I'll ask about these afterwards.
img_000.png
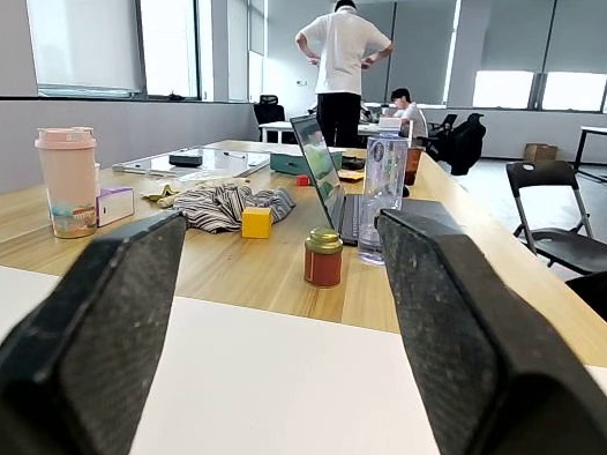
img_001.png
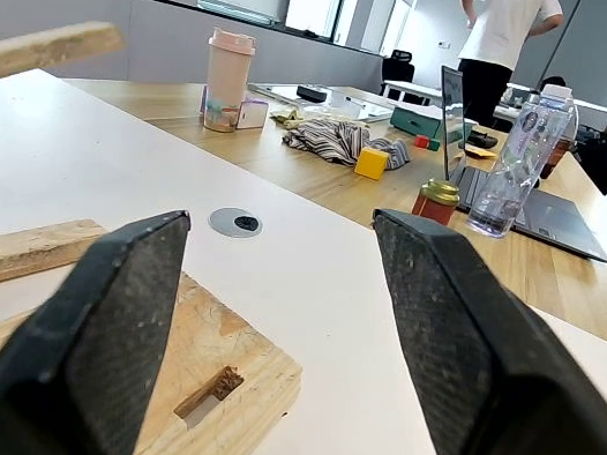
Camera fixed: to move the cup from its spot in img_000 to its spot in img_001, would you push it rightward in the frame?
Yes.

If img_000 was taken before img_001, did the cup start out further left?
Yes.

